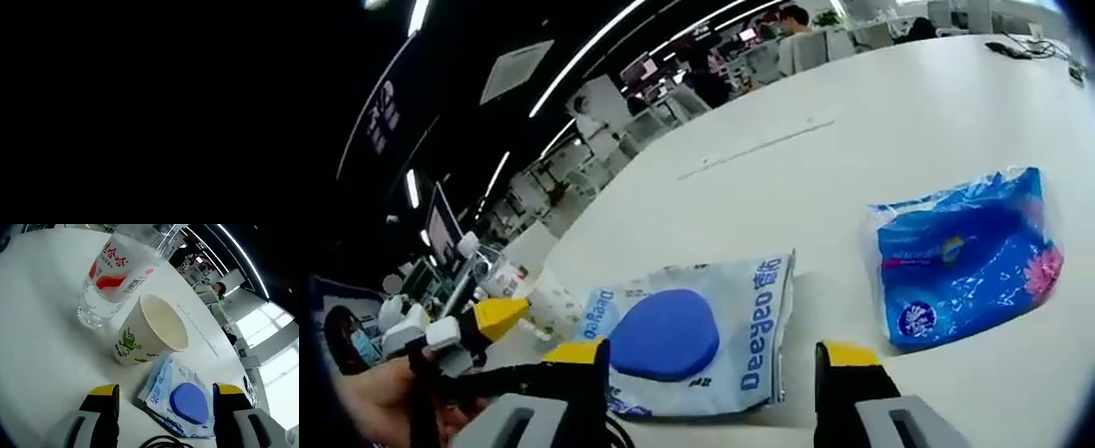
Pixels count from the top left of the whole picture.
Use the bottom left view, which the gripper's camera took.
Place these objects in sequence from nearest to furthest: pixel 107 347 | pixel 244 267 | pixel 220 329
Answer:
pixel 107 347 < pixel 220 329 < pixel 244 267

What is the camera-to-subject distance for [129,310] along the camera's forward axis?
0.747 ft

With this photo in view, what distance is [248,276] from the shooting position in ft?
10.947

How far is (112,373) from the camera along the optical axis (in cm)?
14.3

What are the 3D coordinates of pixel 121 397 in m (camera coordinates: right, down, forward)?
(-0.035, 0.075, 0.133)

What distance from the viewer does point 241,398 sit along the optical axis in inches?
2.47

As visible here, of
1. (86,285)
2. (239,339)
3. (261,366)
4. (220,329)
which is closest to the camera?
(86,285)

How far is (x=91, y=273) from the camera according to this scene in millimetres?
100

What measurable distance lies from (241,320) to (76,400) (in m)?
4.836

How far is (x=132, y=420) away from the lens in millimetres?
123

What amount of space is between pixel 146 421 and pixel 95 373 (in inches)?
3.48

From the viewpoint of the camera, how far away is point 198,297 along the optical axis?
865mm

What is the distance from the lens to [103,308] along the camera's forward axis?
0.401 feet

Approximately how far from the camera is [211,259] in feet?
14.501

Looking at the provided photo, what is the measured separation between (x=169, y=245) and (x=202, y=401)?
26.6 centimetres

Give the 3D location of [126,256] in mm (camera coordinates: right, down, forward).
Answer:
(-20, -63, 80)

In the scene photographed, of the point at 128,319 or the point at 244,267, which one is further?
the point at 244,267

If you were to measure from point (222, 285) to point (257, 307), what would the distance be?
3.163 meters

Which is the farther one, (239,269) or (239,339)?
(239,269)

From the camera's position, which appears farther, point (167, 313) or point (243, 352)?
point (243, 352)

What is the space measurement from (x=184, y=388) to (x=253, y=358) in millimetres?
2265

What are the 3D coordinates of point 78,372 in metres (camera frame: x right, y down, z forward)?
(-0.080, 0.041, 0.114)

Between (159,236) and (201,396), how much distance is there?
0.270 metres
